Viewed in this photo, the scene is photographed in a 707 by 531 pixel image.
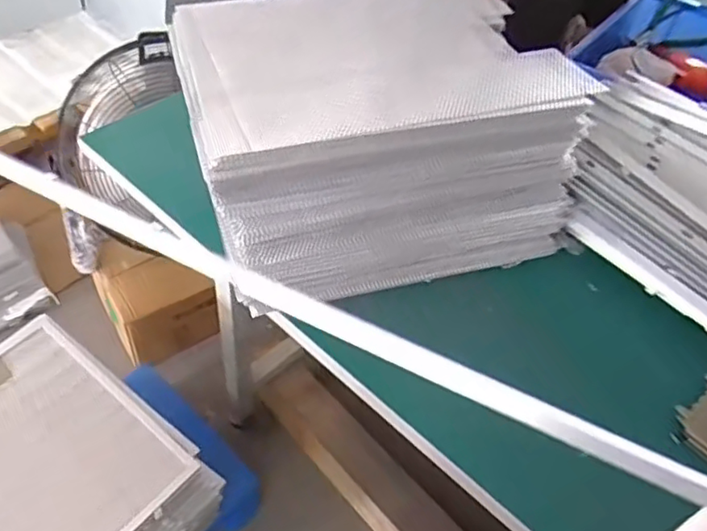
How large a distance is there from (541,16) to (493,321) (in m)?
0.375

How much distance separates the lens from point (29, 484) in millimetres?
739

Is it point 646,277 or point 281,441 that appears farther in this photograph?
point 281,441

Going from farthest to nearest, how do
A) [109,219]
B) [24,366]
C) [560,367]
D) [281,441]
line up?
[281,441]
[24,366]
[560,367]
[109,219]

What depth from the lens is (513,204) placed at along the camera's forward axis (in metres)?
0.648

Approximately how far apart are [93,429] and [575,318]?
611 millimetres

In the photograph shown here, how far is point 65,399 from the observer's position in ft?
2.669

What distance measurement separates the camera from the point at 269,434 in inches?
50.84

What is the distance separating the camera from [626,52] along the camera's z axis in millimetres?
792

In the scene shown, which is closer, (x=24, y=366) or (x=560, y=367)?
(x=560, y=367)

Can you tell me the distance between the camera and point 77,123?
1.079 meters

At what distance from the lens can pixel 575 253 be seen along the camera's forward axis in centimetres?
69.0

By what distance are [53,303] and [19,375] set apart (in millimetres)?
621

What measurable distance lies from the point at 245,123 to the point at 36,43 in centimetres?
171.9

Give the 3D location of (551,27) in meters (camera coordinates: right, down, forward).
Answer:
(0.239, -0.288, 0.773)

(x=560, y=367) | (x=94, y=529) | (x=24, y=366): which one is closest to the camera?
(x=560, y=367)

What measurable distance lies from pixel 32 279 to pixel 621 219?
1.289 meters

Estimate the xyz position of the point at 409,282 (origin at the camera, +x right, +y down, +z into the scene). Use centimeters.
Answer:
(5.9, 1.8, 67.0)

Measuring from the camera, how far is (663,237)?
0.613 m

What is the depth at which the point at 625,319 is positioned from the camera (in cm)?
65.0

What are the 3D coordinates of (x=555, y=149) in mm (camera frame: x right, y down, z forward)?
(187, -108, 594)

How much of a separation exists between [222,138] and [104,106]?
27.41 inches

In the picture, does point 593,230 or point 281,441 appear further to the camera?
point 281,441
